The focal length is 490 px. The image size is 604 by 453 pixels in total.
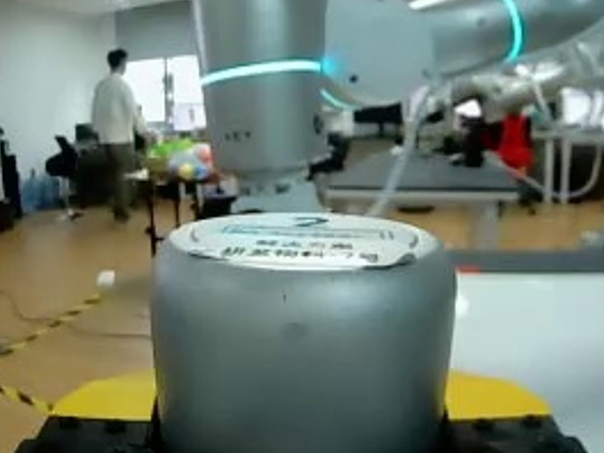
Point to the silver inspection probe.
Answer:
(303,289)

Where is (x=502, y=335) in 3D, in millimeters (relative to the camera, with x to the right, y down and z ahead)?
(244, 139, 553)

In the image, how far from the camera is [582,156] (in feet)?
13.767

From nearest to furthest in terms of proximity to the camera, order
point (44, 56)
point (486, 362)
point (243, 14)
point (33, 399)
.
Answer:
point (243, 14)
point (486, 362)
point (33, 399)
point (44, 56)

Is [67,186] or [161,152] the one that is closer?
[161,152]

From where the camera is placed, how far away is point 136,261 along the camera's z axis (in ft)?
10.899

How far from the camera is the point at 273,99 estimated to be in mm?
343

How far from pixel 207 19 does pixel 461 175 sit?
5.787ft

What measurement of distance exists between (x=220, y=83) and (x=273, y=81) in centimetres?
4.0

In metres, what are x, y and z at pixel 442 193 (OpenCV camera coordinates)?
(0.490, -0.109, 1.642)

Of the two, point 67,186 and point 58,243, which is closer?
point 58,243

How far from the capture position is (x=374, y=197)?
1712mm

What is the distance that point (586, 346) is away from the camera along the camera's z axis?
1.621ft

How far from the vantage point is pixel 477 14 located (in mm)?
382

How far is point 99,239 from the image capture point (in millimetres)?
3875

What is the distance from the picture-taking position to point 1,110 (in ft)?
14.246

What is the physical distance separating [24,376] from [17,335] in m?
0.445

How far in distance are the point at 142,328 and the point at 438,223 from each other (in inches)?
106.19
